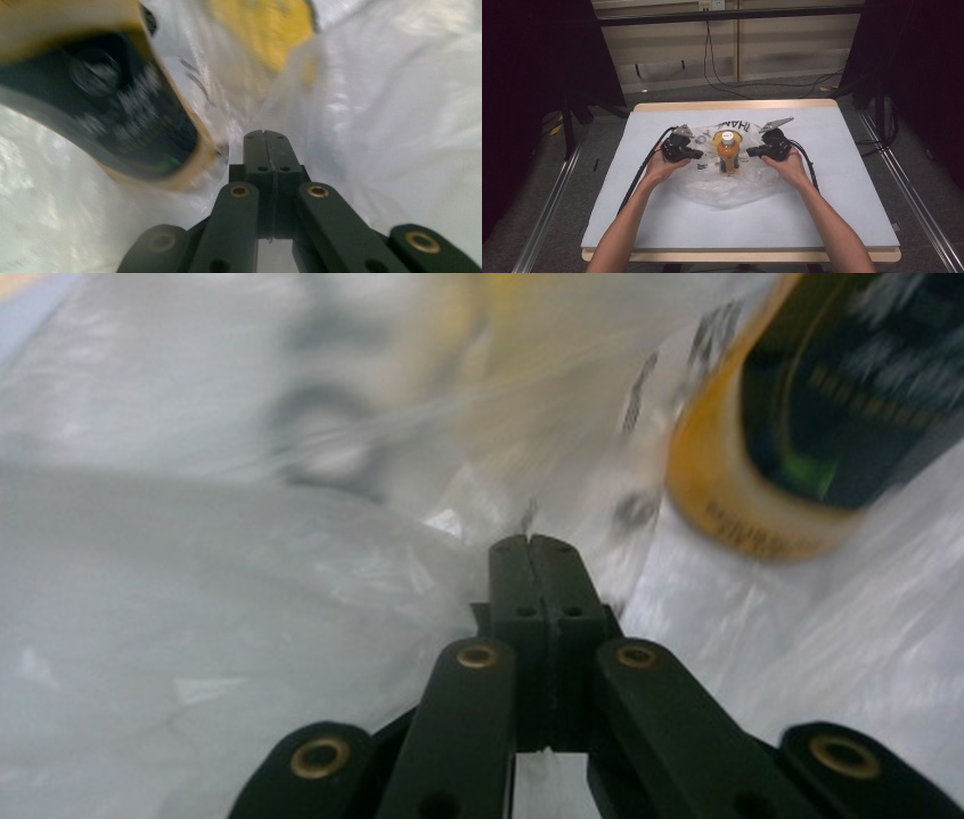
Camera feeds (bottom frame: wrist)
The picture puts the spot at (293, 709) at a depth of 0.134 m.
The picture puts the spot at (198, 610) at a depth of 0.149 m.
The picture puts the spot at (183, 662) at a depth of 0.142 m.
